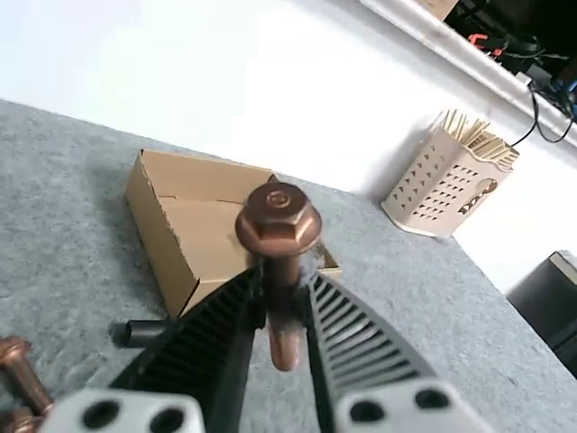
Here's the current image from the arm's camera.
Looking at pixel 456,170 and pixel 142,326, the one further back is pixel 456,170.
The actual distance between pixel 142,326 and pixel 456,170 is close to 468 mm.
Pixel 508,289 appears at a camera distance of 976 mm.
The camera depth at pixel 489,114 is 628 mm.
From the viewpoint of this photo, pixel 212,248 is 378 mm away.
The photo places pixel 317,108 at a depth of 523 mm.
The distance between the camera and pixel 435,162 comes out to 583 mm.
